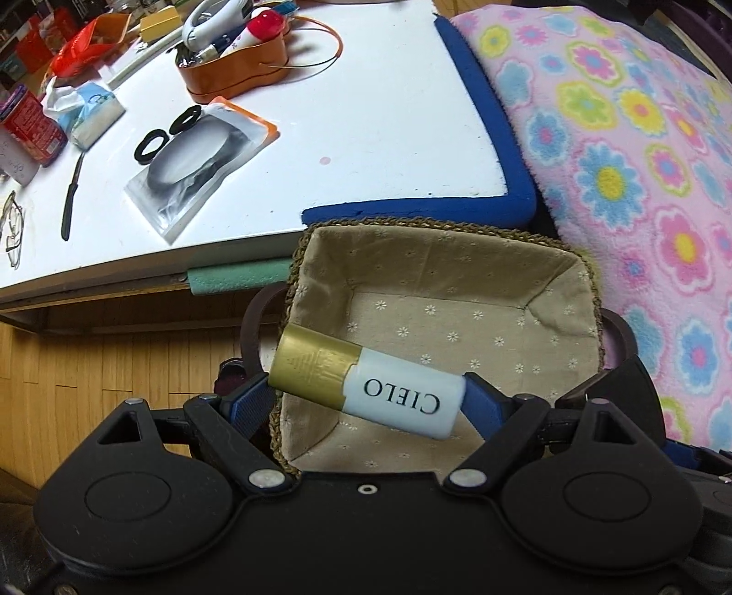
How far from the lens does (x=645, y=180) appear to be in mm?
201

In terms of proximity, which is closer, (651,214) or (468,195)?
(651,214)

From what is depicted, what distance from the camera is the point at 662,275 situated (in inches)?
7.36

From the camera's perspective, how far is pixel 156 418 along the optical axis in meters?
0.083

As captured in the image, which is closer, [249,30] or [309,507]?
[309,507]

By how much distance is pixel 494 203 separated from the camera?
28.1cm

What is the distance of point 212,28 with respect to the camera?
10.99 inches

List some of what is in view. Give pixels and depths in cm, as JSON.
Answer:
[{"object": "white table", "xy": [347, 115], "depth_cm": 32.5}, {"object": "white CIELO tube", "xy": [366, 387], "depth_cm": 12.8}, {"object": "basket", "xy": [439, 247], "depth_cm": 25.3}]

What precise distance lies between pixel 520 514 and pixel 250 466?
5.4 cm

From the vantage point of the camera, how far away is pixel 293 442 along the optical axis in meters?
0.210

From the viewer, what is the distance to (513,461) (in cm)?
6.5

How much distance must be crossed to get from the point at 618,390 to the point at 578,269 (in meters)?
0.122

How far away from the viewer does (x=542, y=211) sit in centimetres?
28.4

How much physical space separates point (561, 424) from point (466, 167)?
274 millimetres

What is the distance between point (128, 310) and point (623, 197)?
765 mm

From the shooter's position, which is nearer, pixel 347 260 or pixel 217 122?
pixel 347 260

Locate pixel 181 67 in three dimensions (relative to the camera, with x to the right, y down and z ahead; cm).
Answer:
(-22.3, -27.4, 29.1)

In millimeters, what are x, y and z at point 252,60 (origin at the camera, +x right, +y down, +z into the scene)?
(-135, -275, 308)
